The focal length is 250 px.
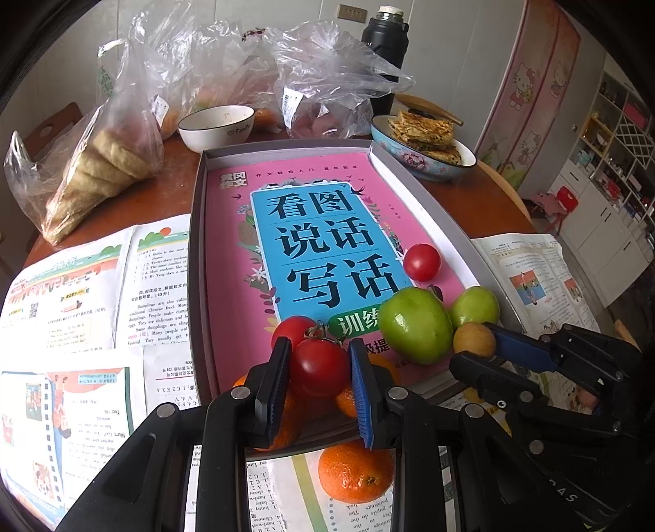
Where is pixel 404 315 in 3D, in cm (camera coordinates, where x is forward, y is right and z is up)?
(14.5, 4.9, -2.1)

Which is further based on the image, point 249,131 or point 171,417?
point 249,131

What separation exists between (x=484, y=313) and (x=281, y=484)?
173 mm

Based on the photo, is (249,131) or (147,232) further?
(249,131)

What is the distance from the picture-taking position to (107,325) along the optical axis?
0.153 metres

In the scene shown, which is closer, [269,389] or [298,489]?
[269,389]

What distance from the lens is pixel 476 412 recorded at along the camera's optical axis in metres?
0.063

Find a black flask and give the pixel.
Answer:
[385,41]

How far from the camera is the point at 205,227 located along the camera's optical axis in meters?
0.213

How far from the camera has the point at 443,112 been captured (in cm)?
92.4

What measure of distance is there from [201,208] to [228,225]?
1.34 inches

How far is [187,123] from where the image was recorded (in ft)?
0.942

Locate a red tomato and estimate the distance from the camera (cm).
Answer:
[319, 366], 10.5 cm

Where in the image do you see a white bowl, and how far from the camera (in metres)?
(217, 127), 0.258 metres

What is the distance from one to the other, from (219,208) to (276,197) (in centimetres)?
6.1

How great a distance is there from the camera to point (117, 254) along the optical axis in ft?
0.643

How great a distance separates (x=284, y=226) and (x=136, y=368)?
0.572 ft

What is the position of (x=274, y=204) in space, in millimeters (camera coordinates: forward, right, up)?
(243, -48, 76)

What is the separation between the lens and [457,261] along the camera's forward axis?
217 millimetres

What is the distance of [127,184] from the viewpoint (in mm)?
246

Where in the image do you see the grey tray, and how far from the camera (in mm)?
(199,246), 185 mm
